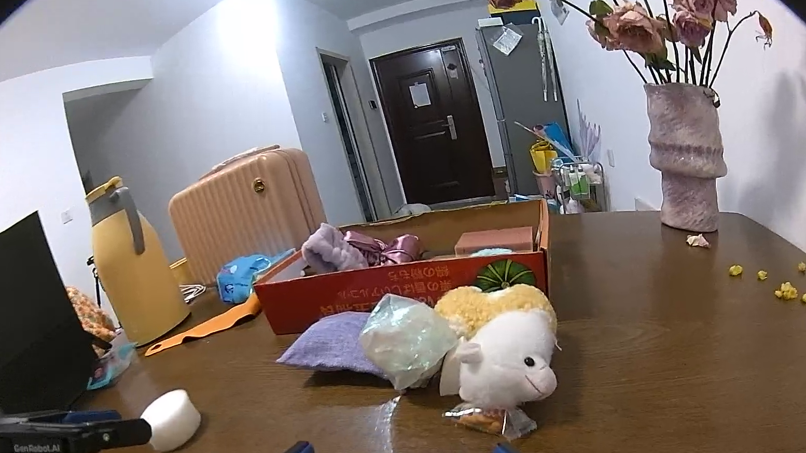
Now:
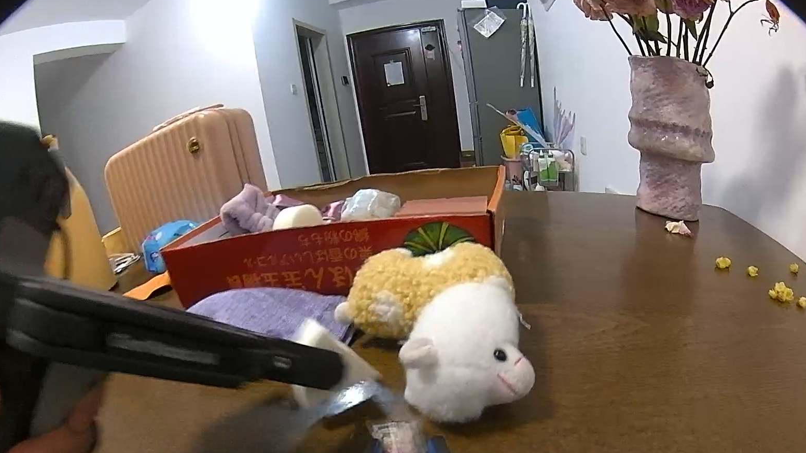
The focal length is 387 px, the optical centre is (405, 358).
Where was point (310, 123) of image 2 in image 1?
[343, 148]
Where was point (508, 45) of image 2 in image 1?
[528, 61]
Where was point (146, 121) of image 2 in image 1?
[184, 153]
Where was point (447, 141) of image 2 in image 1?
[478, 159]
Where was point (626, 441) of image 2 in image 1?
[654, 416]
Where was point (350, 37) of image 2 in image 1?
[373, 61]
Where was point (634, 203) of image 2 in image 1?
[659, 219]
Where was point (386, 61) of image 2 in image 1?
[411, 84]
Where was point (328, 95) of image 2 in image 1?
[358, 120]
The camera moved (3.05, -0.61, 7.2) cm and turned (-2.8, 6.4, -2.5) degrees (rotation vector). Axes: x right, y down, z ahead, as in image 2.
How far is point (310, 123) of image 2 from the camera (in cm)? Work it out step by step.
Match in image 1: (343, 148)
Lens distortion: too large to triangulate
Estimated depth ≈ 300.6 cm
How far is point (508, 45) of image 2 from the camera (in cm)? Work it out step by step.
Match in image 1: (528, 61)
Lens distortion: too large to triangulate
Estimated depth ≈ 208.3 cm
